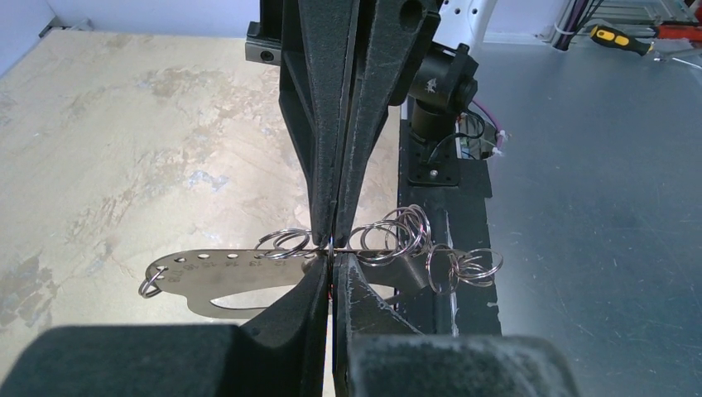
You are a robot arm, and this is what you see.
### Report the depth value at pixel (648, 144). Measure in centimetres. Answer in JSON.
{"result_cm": 52.7}

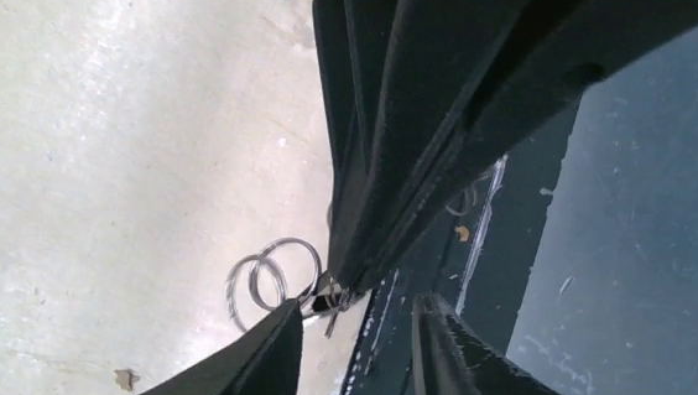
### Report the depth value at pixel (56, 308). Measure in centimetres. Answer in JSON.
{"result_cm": 36.6}

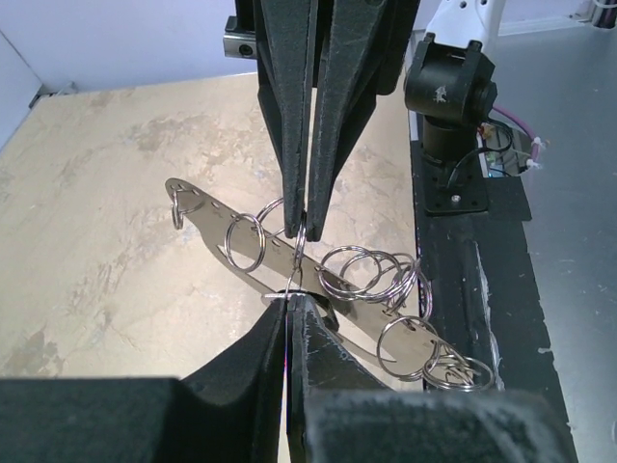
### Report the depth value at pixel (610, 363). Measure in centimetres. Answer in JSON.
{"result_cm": 34.5}

